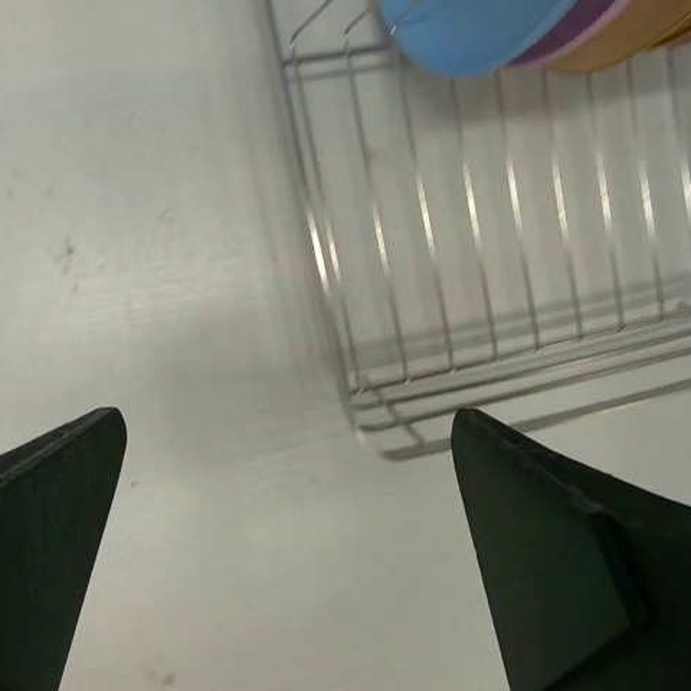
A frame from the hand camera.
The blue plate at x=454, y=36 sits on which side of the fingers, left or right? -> right
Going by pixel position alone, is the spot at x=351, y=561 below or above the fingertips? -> below
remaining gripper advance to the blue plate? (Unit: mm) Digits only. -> 214
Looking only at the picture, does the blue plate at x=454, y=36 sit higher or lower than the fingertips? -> higher
